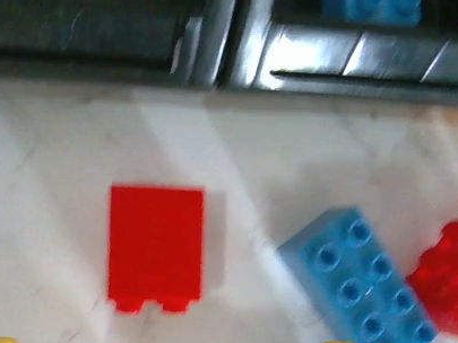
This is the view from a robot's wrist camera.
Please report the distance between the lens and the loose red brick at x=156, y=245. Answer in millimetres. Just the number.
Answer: 146
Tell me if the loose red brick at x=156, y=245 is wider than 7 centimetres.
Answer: no
